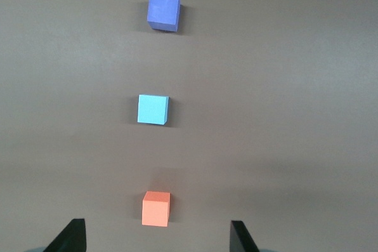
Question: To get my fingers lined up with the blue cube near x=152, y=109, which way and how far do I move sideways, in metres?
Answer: left 0.038 metres

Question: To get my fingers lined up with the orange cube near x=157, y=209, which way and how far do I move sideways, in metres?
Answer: left 0.032 metres

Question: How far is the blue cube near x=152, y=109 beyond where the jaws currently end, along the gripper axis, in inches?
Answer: approx. 15.1 inches

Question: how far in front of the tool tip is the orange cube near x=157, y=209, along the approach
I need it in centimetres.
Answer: approx. 40.2 centimetres

